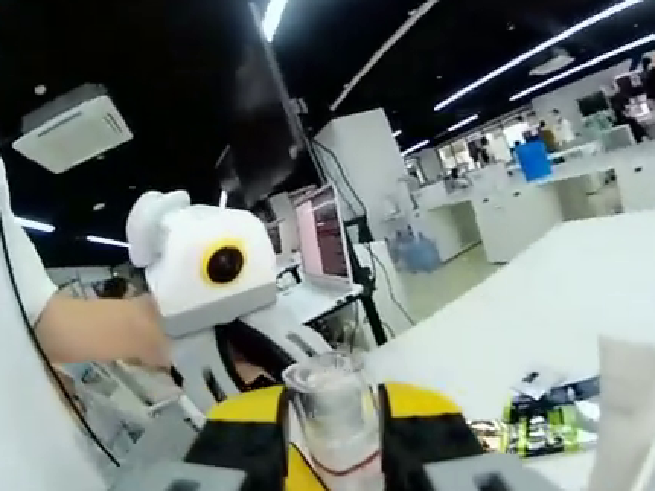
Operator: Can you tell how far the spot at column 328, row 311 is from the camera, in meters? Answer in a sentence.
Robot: From the look of it, the spot at column 328, row 311 is 0.662 m from the camera.
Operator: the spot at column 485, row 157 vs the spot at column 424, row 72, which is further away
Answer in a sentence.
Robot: For the spot at column 485, row 157 versus the spot at column 424, row 72, the deeper object is the spot at column 485, row 157.
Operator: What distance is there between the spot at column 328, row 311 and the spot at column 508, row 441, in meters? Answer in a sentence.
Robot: The spot at column 328, row 311 and the spot at column 508, row 441 are 0.450 m apart.
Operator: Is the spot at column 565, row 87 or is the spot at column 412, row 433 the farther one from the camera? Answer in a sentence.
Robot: For the spot at column 565, row 87 versus the spot at column 412, row 433, the deeper object is the spot at column 565, row 87.
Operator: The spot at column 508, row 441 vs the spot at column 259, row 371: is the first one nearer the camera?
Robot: No
